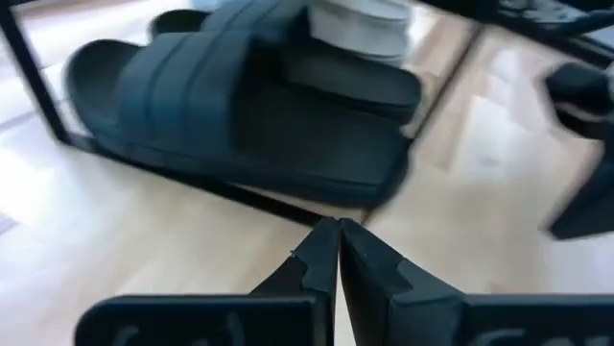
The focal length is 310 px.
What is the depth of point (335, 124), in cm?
25.7
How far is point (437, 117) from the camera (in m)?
0.335
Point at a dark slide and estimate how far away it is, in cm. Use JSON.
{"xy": [184, 106], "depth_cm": 18.5}
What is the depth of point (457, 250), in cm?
22.9
